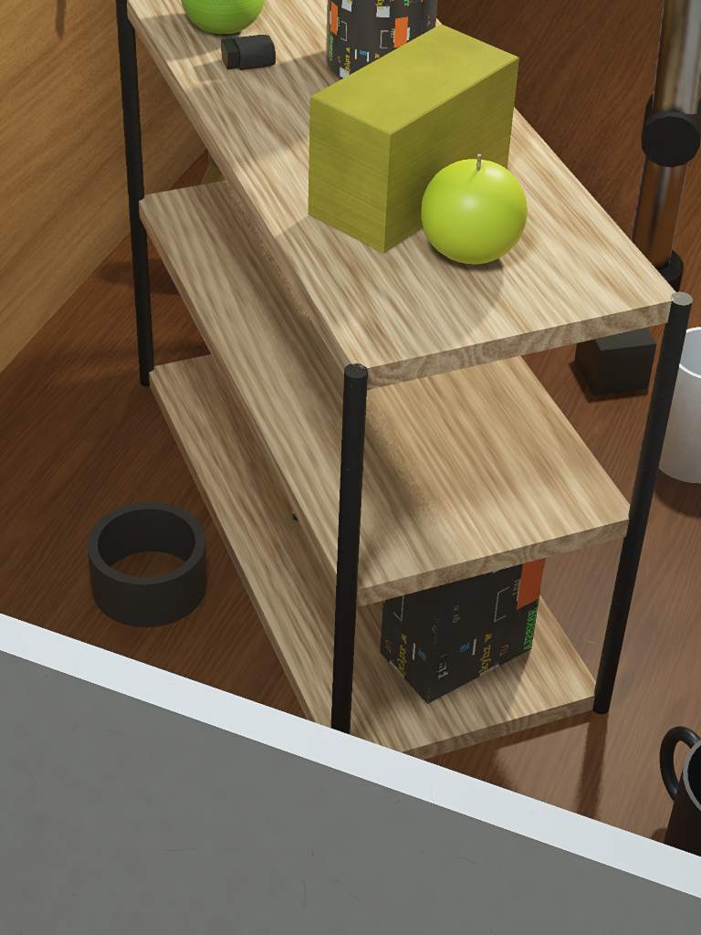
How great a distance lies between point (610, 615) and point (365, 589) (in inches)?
8.43

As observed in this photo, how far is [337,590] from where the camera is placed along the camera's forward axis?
1.099m

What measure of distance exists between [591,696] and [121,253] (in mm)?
706

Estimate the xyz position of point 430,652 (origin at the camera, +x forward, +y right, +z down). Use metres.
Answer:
(1.239, 0.057, 0.133)

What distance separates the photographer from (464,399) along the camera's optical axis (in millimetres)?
1253

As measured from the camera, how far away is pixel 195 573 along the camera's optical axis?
1.338 m

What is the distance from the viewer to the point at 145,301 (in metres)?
1.500

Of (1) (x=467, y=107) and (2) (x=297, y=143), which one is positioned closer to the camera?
(1) (x=467, y=107)

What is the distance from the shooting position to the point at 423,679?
1.266 m

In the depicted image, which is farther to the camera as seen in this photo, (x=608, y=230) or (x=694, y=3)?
(x=694, y=3)

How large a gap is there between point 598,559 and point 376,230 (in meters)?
0.459

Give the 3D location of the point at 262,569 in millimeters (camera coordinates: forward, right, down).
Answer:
(1374, -70, 81)

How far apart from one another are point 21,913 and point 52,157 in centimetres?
90.5

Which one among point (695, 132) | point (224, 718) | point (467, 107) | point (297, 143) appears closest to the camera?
point (224, 718)

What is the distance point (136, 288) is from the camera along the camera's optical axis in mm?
1491

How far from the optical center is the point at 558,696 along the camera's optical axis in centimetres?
128.5

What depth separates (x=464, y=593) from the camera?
3.989 ft
